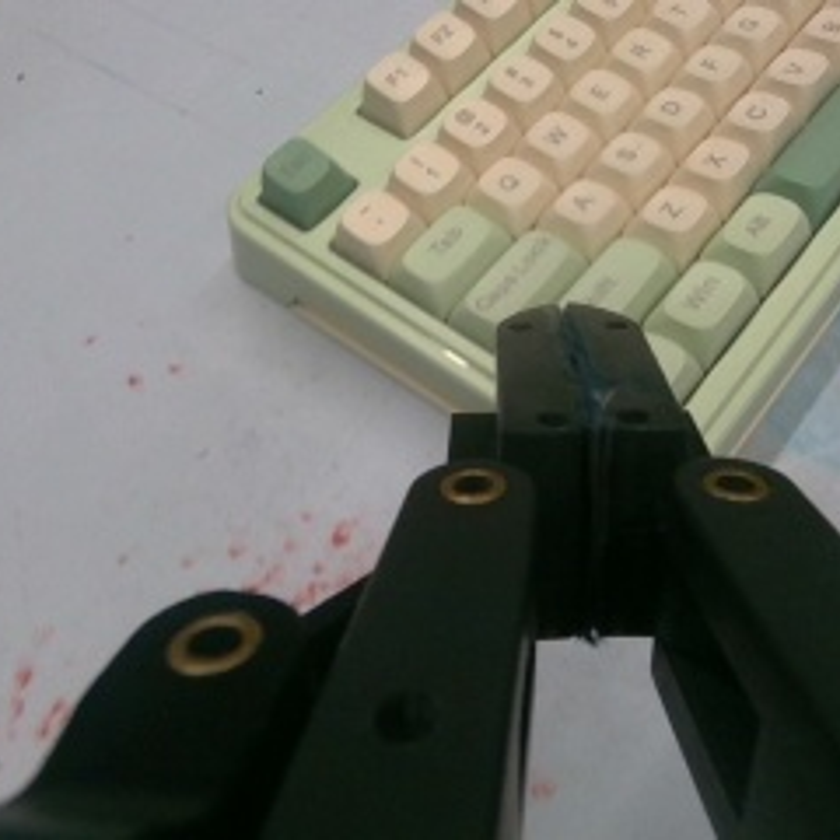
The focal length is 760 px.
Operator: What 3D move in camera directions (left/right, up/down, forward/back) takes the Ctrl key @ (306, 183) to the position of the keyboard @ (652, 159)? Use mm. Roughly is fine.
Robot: right by 85, up by 5, back by 3
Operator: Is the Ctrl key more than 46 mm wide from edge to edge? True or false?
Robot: False.
